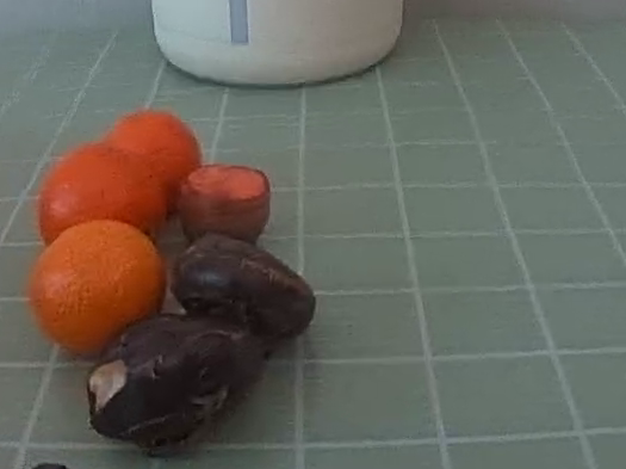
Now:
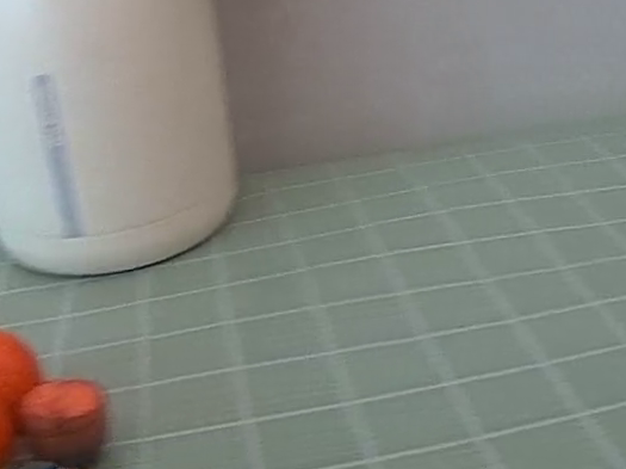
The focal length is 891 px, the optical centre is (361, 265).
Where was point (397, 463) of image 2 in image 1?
[557, 292]
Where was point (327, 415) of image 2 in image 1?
[488, 240]
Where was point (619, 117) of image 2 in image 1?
out of view
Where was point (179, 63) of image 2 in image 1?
out of view
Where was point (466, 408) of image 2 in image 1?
out of view
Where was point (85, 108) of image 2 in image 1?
out of view
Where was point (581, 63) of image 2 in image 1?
out of view
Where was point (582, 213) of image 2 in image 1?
out of view
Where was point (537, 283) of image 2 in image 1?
out of view
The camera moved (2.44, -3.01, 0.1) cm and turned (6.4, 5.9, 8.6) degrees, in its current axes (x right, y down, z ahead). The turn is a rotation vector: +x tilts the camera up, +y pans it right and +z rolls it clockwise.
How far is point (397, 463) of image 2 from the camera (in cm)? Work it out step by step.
Same point in image 1: (557, 292)
Lens distortion: small
Without the rotation = (557, 292) rotated by (-6.4, -5.9, -8.6) degrees = (473, 368)
Parallax in y = 368 − 463 = -95 px
Pixels from centre = 368 − 265 = 103 px
Depth = (focal length × move down − pixels from centre × move ahead) ÷ parallax = (891 × (-3.01) − 103 × 0.1) ÷ (-95) = (-2681.91 − 10.3) ÷ (-95) = -2692.21 ÷ (-95) = 28.3 cm
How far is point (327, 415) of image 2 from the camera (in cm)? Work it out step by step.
Same point in image 1: (488, 240)
Lens distortion: small
Without the rotation = (488, 240) rotated by (-6.4, -5.9, -8.6) degrees = (398, 327)
Parallax in y = 327 − 415 = -88 px
Pixels from centre = 327 − 265 = 62 px
Depth = (focal length × move down − pixels from centre × move ahead) ÷ parallax = (891 × (-3.01) − 62 × 0.1) ÷ (-88) = (-2681.91 − 6.2) ÷ (-88) = -2688.11 ÷ (-88) = 30.5 cm
